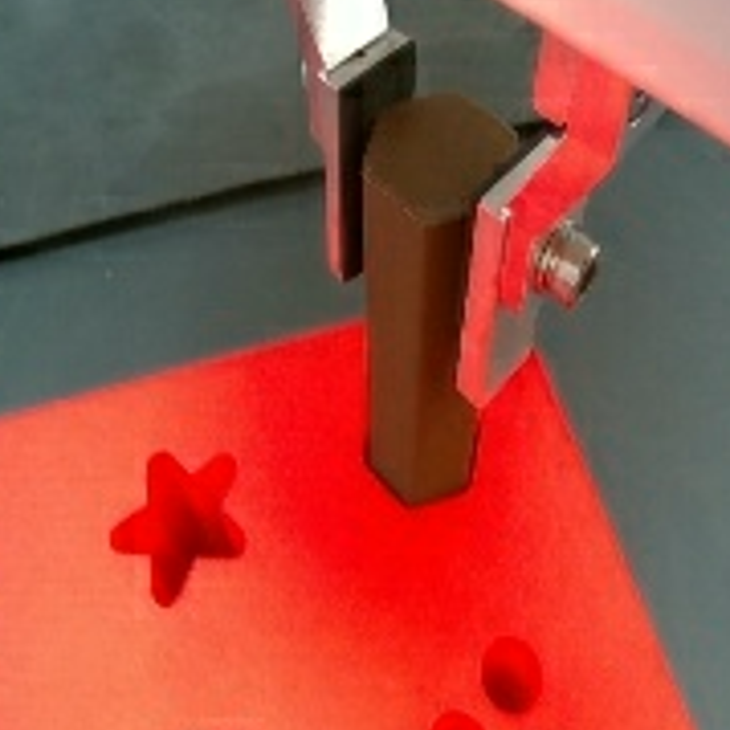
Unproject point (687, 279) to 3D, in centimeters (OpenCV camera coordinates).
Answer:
(14.6, -2.9, 28.6)

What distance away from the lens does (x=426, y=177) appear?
127 mm

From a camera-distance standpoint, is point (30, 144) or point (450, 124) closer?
point (450, 124)

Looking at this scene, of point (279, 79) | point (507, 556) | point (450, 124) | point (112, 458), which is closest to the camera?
point (450, 124)

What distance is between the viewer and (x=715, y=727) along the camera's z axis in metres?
0.190

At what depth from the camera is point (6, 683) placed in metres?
0.156

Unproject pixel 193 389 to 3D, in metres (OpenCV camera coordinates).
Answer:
(-0.053, 0.006, 0.201)

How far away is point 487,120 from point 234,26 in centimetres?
20.9

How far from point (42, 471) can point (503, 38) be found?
26.0 centimetres

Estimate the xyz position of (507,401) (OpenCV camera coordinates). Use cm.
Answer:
(4.4, 0.9, 19.4)

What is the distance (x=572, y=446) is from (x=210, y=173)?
0.205m

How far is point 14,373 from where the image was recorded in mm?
273

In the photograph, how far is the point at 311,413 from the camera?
0.638 ft

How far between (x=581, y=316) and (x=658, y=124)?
122 mm

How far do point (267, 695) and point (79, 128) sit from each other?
232 mm

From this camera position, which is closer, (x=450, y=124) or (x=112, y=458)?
(x=450, y=124)

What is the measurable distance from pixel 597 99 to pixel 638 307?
0.198 meters

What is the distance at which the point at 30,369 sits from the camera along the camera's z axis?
274mm

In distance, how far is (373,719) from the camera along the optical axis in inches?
5.85

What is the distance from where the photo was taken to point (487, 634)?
15.8cm

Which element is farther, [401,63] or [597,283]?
[597,283]

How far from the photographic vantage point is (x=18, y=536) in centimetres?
17.7

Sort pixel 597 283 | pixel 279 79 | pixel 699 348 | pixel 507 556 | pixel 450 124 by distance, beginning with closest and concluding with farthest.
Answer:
pixel 450 124, pixel 507 556, pixel 699 348, pixel 597 283, pixel 279 79
